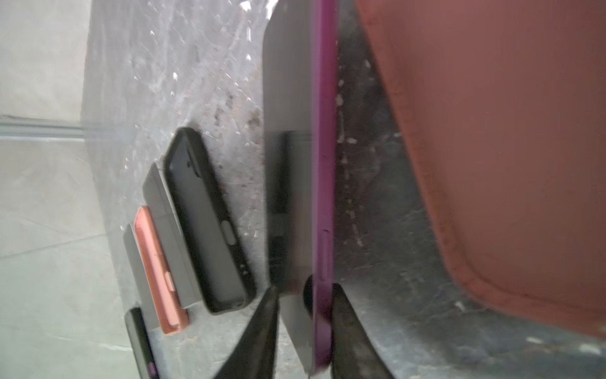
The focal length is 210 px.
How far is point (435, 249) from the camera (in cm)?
8.7
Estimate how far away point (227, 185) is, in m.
0.172
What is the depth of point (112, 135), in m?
0.371
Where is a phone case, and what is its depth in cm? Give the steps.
Pixel: (207, 226)
Endpoints: (176, 130), (235, 309)
Apparent span = sqrt((235 - 176)**2 + (309 - 130)**2) = 188 px
Physical span ~ 15.6 cm
Distance = focal length * physical span / apparent span = 210 * 15.6 / 188 = 17.4 cm
